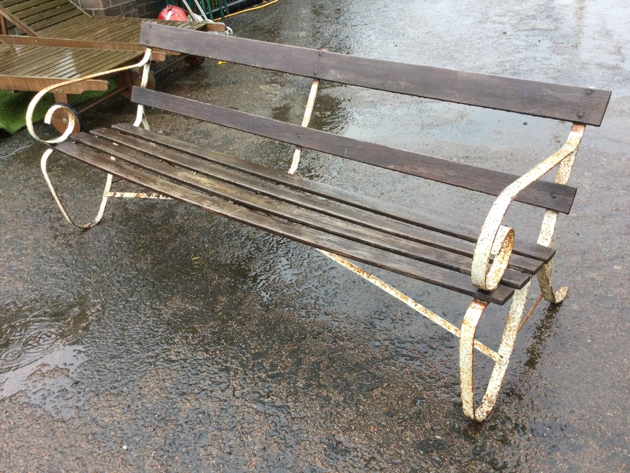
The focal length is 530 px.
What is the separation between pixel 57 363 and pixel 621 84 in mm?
5063

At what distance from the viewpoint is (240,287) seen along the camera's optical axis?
2918mm

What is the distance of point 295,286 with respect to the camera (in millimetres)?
2891

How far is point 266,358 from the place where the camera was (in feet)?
8.09

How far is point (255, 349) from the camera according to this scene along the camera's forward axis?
2518 millimetres

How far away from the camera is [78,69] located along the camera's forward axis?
4.33 m

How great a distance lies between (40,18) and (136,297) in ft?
14.4

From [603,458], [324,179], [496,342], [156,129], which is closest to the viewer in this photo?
[603,458]

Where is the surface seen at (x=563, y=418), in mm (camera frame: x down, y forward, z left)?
(727, 2102, -992)

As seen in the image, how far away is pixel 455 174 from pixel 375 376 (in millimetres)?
966

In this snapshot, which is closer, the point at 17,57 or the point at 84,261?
the point at 84,261

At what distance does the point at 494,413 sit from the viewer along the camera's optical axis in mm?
2150

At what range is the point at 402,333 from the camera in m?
2.56

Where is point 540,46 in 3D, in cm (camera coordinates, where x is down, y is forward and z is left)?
(-210, 581, -249)

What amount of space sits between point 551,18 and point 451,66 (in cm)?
231

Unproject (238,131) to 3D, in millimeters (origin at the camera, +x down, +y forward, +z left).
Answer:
(-915, 4602, 665)

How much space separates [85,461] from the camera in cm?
207

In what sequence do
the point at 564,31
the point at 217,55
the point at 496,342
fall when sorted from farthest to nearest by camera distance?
the point at 564,31
the point at 217,55
the point at 496,342

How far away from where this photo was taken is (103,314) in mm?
2787

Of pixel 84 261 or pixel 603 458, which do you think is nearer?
pixel 603 458

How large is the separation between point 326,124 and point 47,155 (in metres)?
2.30

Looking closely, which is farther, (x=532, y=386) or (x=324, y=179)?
(x=324, y=179)

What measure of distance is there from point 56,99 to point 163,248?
6.60ft
